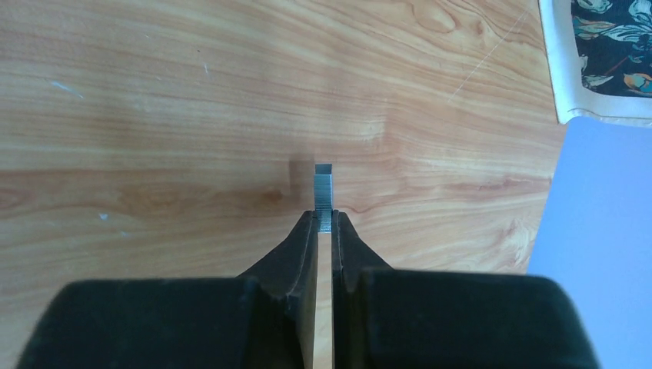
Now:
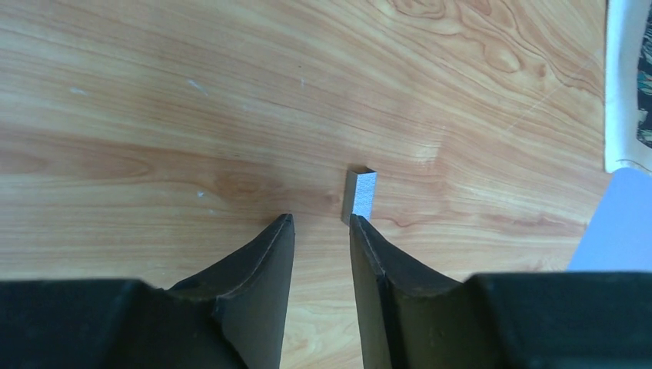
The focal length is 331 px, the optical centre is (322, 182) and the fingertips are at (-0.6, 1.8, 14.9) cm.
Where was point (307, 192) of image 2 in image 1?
[241, 193]
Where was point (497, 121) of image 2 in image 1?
[442, 85]
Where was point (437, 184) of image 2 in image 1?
[391, 161]
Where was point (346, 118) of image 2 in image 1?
[270, 103]
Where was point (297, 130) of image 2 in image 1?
[212, 124]
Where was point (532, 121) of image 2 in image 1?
[478, 81]
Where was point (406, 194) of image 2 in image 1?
[357, 177]
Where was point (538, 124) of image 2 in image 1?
[485, 84]
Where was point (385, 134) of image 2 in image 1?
[320, 115]
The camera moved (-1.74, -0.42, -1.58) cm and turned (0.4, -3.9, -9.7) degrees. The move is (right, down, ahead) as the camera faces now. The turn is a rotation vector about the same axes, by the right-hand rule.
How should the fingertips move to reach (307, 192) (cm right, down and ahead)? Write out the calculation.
In image 1: (241, 193)
Lens distortion: small
Corrected for the turn = (241, 193) rotated by (-0.4, 3.9, 9.7) degrees = (264, 183)
Shift in x = 264 - 307 = -43 px
Pixels from centre = 264 - 322 = -58 px
Depth = (focal length * move right - pixels from centre * move ahead) / shift = (331 * (-1.74) - (-58) * (-1.58)) / (-43) = (-575.94 - 91.64) / (-43) = -667.58 / (-43) = 15.5 cm
Right of the camera = (x - centre x) * depth / focal length = (307 - 322) * 15.5 / 331 = -0.7 cm
Down from the camera = (y - centre y) * depth / focal length = (192 - 182) * 15.5 / 331 = 0.5 cm
From the fingertips = (right, down, depth) - fingertips = (-0.7, 0.5, 15.5) - (-0.6, 1.8, 14.9) = (-0.1, -1.3, 0.6) cm
Would closing now pinch that exact spot? maybe
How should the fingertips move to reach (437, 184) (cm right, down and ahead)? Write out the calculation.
In image 1: (391, 161)
Lens distortion: small
Corrected for the turn = (391, 161) rotated by (-0.4, 3.9, 9.7) degrees = (417, 177)
Shift in x = 417 - 437 = -20 px
Pixels from centre = 417 - 322 = 95 px
Depth = (focal length * move right - pixels from centre * move ahead) / shift = (331 * (-1.74) - 95 * (-1.58)) / (-20) = (-575.94 - (-150.1)) / (-20) = -425.84 / (-20) = 21.3 cm
Right of the camera = (x - centre x) * depth / focal length = (437 - 322) * 21.3 / 331 = 7.4 cm
Down from the camera = (y - centre y) * depth / focal length = (184 - 182) * 21.3 / 331 = 0.1 cm
From the fingertips = (right, down, depth) - fingertips = (7.4, 0.1, 21.3) - (-0.6, 1.8, 14.9) = (8.0, -1.7, 6.4) cm
Would closing now pinch that exact spot? no
